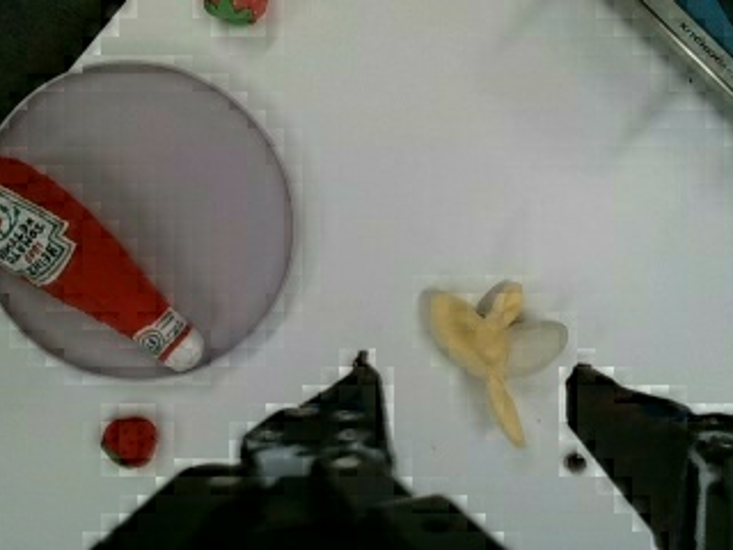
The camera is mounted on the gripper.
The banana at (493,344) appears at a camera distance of 56.9 cm.
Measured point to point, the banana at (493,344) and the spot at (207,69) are 32.0 cm apart.
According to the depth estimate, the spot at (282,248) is 56.3 cm from the camera.
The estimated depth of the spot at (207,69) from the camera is 56.7 cm.
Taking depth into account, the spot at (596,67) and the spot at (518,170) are 10.7 cm apart.
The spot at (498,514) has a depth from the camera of 57.6 cm.
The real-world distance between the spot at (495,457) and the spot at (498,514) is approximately 4.5 cm.
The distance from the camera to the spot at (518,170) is 58.4 cm.
